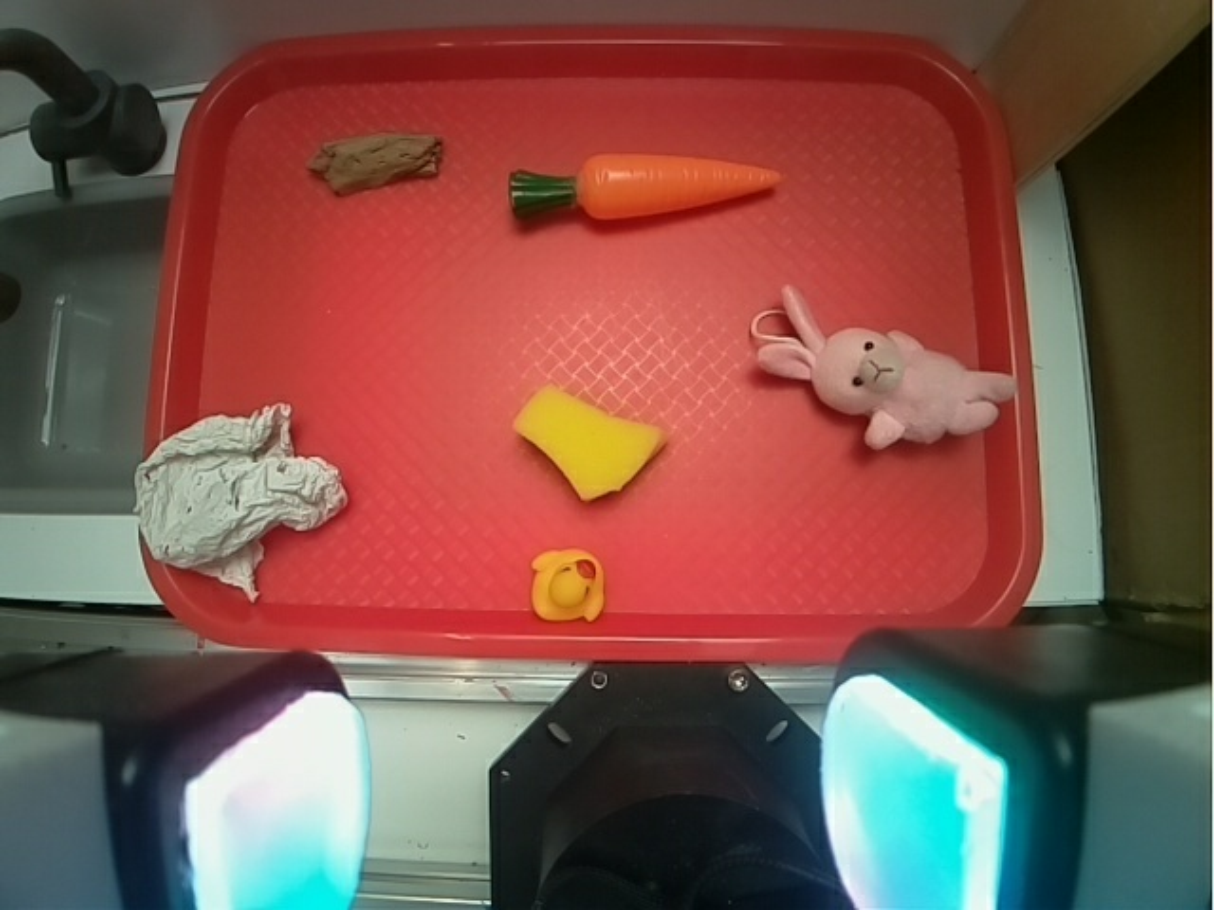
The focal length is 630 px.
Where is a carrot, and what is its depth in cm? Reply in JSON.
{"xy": [613, 184], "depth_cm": 33.5}
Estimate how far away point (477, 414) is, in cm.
34.7
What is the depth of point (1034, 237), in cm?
34.6
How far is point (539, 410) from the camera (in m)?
0.33
